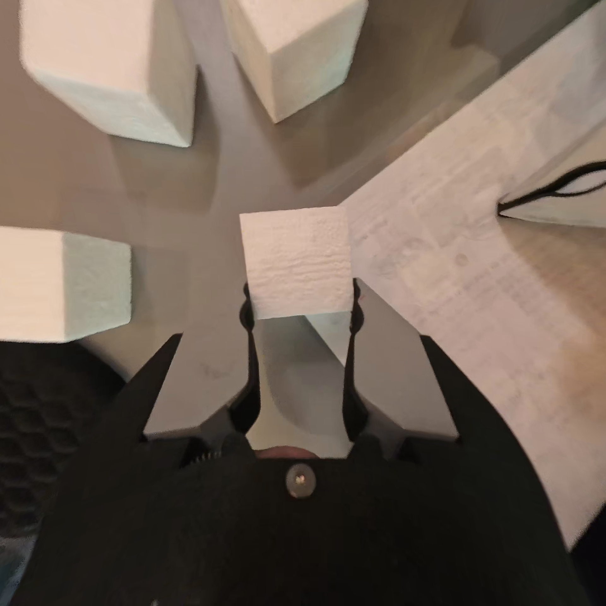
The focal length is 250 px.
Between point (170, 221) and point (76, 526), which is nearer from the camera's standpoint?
point (76, 526)

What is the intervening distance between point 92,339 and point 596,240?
1.088 ft

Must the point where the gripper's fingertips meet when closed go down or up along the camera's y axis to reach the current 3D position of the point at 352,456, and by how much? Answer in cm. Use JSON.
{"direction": "down", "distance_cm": 4.9}

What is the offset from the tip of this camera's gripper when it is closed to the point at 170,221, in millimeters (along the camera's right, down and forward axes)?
(-82, -36, 6)

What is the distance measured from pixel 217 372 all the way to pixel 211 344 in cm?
1.4

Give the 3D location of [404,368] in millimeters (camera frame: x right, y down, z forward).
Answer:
(31, 20, 79)

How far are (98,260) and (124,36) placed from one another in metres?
0.096

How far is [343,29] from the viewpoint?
0.371ft

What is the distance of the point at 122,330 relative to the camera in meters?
0.164

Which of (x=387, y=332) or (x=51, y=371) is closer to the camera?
(x=387, y=332)

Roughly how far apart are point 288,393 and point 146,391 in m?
0.115

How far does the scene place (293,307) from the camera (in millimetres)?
118

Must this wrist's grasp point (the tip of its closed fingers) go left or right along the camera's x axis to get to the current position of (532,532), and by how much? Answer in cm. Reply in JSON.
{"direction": "right", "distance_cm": 4.2}

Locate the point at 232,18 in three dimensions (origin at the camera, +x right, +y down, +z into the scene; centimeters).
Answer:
(-3.3, -13.4, 12.0)

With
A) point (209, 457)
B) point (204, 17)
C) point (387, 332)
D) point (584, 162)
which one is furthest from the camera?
point (204, 17)

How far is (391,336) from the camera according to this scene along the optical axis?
0.091m

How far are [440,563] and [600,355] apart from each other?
215mm

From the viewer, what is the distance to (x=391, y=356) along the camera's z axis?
0.083 meters

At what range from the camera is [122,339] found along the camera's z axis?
0.165 m

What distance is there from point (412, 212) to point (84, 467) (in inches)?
7.29

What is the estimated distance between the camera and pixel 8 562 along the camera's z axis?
3.295 feet

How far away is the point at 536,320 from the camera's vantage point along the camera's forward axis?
167mm

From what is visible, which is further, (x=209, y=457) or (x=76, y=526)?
(x=209, y=457)

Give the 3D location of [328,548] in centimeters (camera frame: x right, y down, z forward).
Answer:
(0.4, 4.0, 4.2)

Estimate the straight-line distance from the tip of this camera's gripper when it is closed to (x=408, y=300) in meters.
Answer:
0.074

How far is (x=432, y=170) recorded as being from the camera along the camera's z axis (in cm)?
16.0

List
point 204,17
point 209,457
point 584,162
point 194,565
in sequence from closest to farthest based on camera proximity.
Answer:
point 194,565 → point 209,457 → point 584,162 → point 204,17
